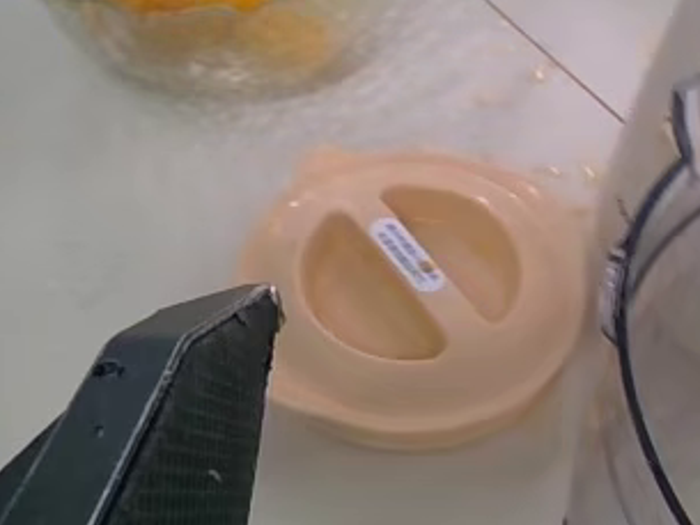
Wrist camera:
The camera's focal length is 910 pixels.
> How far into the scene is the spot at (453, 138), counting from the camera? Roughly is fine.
16in
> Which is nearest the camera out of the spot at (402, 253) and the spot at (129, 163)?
The spot at (402, 253)
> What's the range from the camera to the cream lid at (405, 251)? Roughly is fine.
13in
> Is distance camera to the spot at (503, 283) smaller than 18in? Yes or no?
Yes
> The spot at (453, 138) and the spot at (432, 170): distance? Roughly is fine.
2in
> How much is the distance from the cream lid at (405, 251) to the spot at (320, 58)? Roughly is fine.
5in
